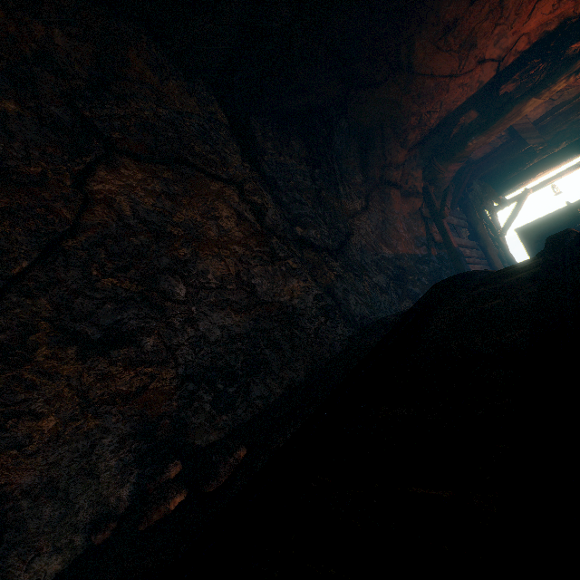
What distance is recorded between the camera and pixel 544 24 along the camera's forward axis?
4.95m

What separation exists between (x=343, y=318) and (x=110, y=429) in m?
2.73

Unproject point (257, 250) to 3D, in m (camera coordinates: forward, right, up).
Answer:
(3.85, -0.43, 0.52)

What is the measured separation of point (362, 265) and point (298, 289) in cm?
239

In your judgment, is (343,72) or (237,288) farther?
(343,72)

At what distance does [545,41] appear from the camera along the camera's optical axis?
17.1 ft

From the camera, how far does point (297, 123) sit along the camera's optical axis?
5.42 metres

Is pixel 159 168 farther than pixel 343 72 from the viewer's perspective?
No

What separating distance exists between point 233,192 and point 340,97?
306 centimetres

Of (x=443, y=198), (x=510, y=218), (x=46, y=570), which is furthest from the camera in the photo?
(x=510, y=218)

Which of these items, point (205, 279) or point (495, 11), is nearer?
point (205, 279)

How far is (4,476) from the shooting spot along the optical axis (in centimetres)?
209

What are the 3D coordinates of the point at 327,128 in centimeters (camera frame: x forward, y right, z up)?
(546, 71, 305)

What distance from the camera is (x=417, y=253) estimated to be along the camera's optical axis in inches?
282

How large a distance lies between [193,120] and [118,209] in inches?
72.6

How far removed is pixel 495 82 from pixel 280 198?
5.28 meters

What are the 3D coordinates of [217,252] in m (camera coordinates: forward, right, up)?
(3.60, -0.89, 0.47)

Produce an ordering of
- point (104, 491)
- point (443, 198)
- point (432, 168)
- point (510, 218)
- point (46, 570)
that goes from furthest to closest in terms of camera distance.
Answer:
point (510, 218)
point (443, 198)
point (432, 168)
point (104, 491)
point (46, 570)

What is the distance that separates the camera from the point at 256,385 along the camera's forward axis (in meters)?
3.21

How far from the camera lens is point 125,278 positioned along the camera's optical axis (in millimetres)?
3014

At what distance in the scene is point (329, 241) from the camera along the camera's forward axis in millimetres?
4938

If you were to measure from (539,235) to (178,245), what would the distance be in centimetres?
594

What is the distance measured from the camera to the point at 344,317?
12.4 feet
